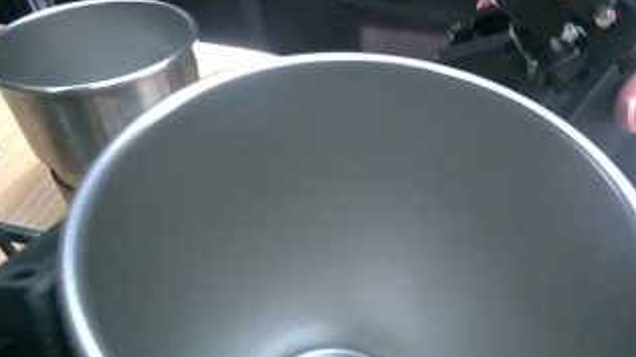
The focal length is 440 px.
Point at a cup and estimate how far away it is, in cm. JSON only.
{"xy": [91, 57], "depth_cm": 20.0}
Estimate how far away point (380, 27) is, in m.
1.073
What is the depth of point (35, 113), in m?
0.147
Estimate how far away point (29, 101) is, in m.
0.143
